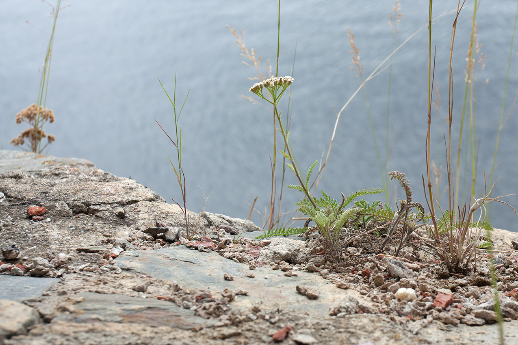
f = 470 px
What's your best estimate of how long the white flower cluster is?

5.1 cm.

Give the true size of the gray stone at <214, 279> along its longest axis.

24.6 cm.

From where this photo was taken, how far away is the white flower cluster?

52.2 cm.

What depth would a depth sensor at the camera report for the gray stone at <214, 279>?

47.5 cm.

